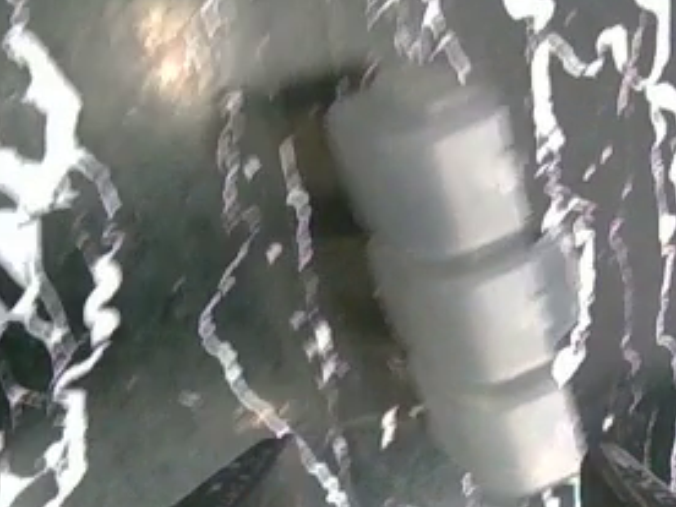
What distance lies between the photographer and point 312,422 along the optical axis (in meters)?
0.20

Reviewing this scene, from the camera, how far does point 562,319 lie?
0.807 feet

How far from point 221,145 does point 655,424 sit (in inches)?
6.86

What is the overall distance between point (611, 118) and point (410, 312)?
92 millimetres

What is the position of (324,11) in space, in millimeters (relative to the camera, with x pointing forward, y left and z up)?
(189, 2, 46)

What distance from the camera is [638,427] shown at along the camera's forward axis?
27.8 cm

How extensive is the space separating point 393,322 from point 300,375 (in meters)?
0.02

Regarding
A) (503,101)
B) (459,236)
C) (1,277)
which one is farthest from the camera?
(503,101)

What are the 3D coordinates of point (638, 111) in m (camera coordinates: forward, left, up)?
(0.256, -0.082, 0.039)

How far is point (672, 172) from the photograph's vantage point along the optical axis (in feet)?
0.89

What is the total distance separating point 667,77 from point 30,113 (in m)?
0.18

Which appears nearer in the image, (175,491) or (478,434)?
(175,491)

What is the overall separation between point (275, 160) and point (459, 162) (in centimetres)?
3.6

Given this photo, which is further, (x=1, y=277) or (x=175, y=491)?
(x=175, y=491)

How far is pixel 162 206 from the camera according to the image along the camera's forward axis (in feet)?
0.57

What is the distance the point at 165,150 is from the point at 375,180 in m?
0.04

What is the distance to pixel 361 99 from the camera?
190 millimetres

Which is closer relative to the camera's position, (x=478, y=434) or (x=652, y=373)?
(x=478, y=434)

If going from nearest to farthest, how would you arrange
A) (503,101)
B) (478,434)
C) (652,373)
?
(478,434) → (503,101) → (652,373)

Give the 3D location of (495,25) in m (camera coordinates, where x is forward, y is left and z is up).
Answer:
(0.218, -0.036, 0.051)

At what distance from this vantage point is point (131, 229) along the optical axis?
16.9 centimetres

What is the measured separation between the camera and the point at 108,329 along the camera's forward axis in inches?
6.65

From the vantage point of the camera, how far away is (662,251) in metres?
0.27
